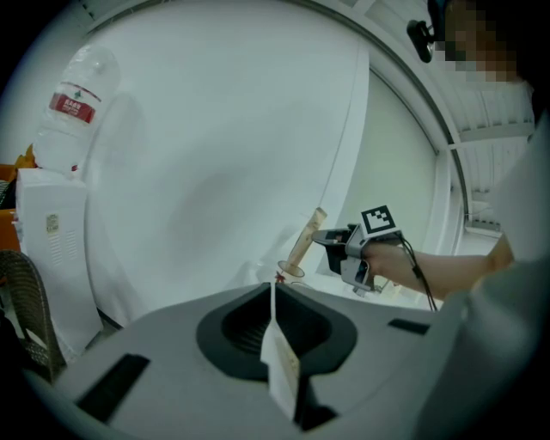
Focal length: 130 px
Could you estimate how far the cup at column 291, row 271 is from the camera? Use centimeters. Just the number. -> 31.2
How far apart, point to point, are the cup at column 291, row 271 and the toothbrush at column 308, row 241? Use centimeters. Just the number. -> 9.0
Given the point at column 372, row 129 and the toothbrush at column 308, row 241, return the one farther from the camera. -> point at column 372, row 129
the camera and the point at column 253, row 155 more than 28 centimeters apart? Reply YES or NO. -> YES
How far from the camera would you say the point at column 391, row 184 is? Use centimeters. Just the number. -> 70.2
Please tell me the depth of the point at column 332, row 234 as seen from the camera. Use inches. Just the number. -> 10.5
